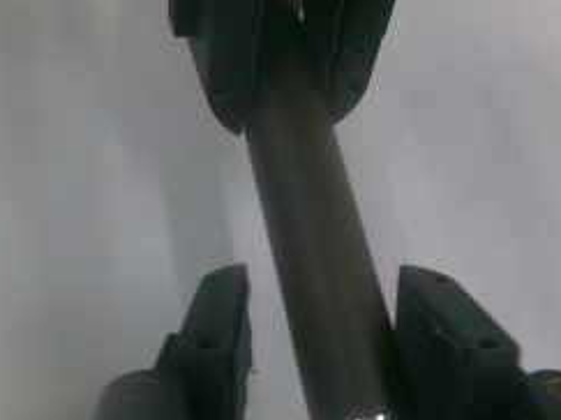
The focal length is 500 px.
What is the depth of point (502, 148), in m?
0.194
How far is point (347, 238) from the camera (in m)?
0.098
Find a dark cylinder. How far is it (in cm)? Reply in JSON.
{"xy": [352, 375], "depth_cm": 8.7}
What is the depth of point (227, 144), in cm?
17.5
